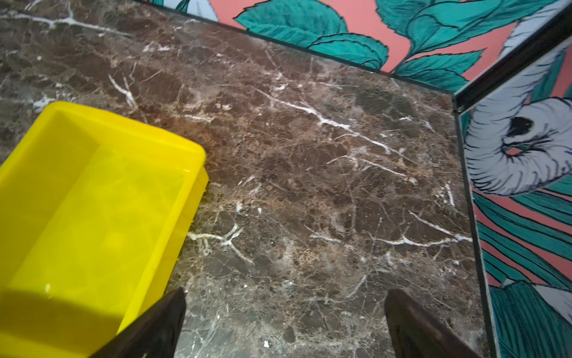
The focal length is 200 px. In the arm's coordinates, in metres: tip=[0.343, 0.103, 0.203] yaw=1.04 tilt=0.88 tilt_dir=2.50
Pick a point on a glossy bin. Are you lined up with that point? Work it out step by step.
Glossy bin: at (173, 236)
Going straight down, the gripper lands at: (264, 282)
Error right in the picture ≈ -0.101 m
Error up in the picture ≈ 0.042 m
Picture right, in the arm's axes = (cos(yaw), sin(yaw)) = (cos(1.04), sin(1.04)) = (0.506, 0.862)
Picture up, in the arm's axes = (-sin(yaw), cos(yaw)) = (-0.862, 0.506)
Move = error right · picture right + error up · picture up = -0.101 · (0.506, 0.862) + 0.042 · (-0.862, 0.506) = (-0.087, -0.066) m
New position = tip + move = (0.343, 0.103) + (-0.087, -0.066) = (0.256, 0.037) m
Distance to move = √((-0.087)² + (-0.066)²) = 0.109 m
Lined up (within 0.02 m)? 0.109 ≥ 0.02, so no
